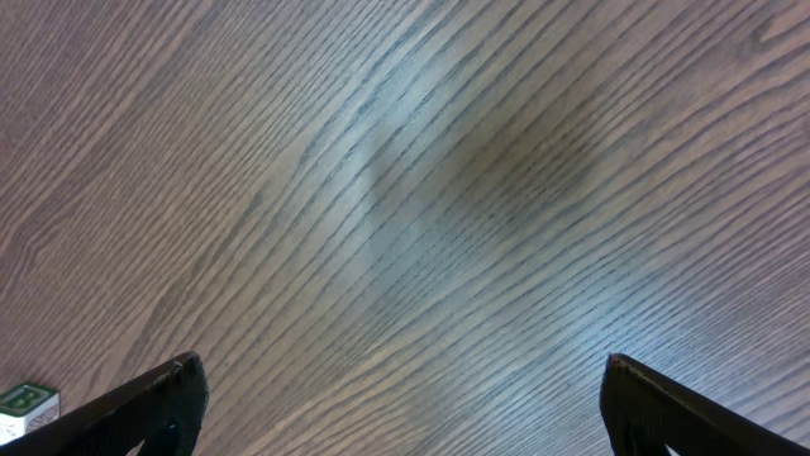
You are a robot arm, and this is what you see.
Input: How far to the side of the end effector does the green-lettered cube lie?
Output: 10.7 inches to the left
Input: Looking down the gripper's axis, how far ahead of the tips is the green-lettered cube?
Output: 5.7 inches
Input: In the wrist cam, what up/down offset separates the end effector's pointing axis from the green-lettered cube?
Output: 6.7 inches down
